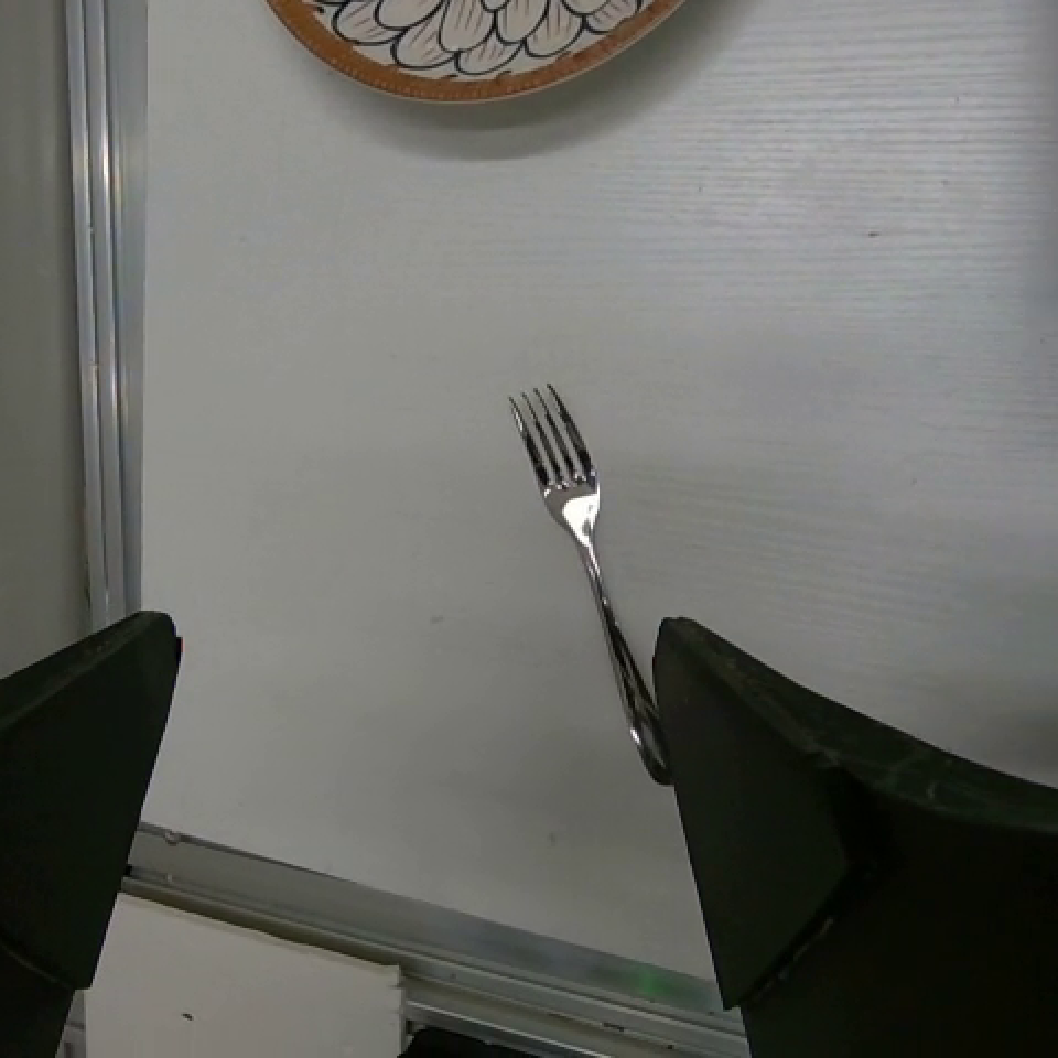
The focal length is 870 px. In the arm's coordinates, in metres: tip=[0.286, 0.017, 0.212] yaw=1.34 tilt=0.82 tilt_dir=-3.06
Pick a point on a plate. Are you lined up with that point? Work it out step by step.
Plate: at (417, 49)
Going straight down, the gripper lands at: (598, 523)
Offset right in the image ≈ -0.069 m
Offset up in the image ≈ 0.180 m
Image right, in the arm's axes = (cos(yaw), sin(yaw)) = (cos(1.34), sin(1.34)) = (0.229, 0.973)
Image up, in the arm's axes = (-sin(yaw), cos(yaw)) = (-0.973, 0.229)
Move = offset right × image right + offset up × image up = -0.069 × (0.229, 0.973) + 0.180 × (-0.973, 0.229) = (-0.191, -0.026) m
Target = tip + move = (0.286, 0.017) + (-0.191, -0.026) = (0.095, -0.009) m
Distance to move = √((-0.191)² + (-0.026)²) = 0.193 m
Lined up (within 0.02 m)? 0.193 ≥ 0.02, so no
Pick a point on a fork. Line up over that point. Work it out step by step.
Fork: at (558, 452)
Going straight down, the gripper lands at: (598, 523)
Offset right in the image ≈ -0.017 m
Offset up in the image ≈ 0.027 m
Image right, in the arm's axes = (cos(yaw), sin(yaw)) = (cos(1.34), sin(1.34)) = (0.229, 0.973)
Image up, in the arm's axes = (-sin(yaw), cos(yaw)) = (-0.973, 0.229)
Move = offset right × image right + offset up × image up = -0.017 × (0.229, 0.973) + 0.027 × (-0.973, 0.229) = (-0.030, -0.010) m
Target = tip + move = (0.286, 0.017) + (-0.030, -0.010) = (0.256, 0.007) m
Distance to move = √((-0.030)² + (-0.010)²) = 0.032 m
Lined up before the move (within 0.02 m)? 0.032 ≥ 0.02, so no
